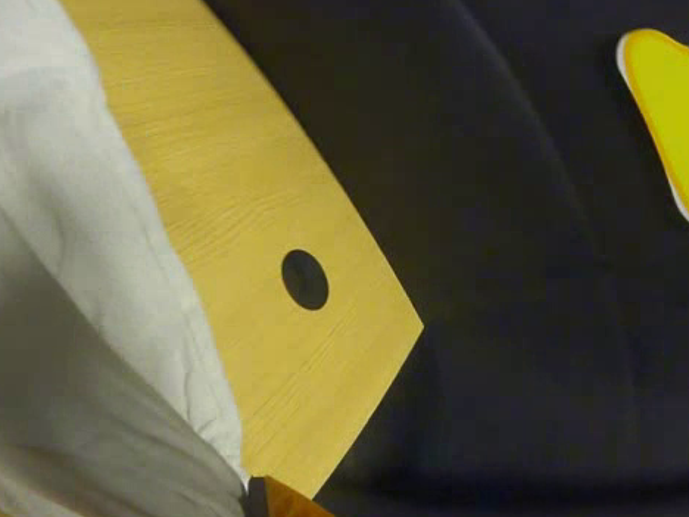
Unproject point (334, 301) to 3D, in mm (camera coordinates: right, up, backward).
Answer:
(-8, -43, -419)

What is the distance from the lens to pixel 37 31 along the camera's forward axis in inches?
9.61

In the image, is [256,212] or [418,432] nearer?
[256,212]

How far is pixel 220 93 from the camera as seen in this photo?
40.4 centimetres

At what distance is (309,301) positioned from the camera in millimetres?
392

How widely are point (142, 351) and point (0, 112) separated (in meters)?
0.186

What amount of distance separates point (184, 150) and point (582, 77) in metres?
0.300

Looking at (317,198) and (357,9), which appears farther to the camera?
(317,198)

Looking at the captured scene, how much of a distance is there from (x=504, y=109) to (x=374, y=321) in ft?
0.825

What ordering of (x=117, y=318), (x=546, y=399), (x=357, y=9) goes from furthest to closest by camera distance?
(x=546, y=399), (x=357, y=9), (x=117, y=318)

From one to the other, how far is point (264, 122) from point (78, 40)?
0.202 metres

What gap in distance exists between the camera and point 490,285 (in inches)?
16.60

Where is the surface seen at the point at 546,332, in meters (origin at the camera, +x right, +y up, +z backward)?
(0.187, -0.071, -0.398)

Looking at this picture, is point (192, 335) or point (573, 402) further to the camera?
point (573, 402)

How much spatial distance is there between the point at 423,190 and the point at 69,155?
11.42 inches

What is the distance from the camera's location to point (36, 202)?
8.55 inches

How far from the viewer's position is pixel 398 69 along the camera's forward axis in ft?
1.158

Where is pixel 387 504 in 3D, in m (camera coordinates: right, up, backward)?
(0.067, -0.312, -0.474)

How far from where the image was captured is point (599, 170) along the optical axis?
296 millimetres

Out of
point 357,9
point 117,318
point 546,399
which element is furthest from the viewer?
point 546,399

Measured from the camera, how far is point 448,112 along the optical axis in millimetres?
351

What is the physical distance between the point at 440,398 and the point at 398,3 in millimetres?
450

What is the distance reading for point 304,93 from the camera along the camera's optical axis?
0.428m
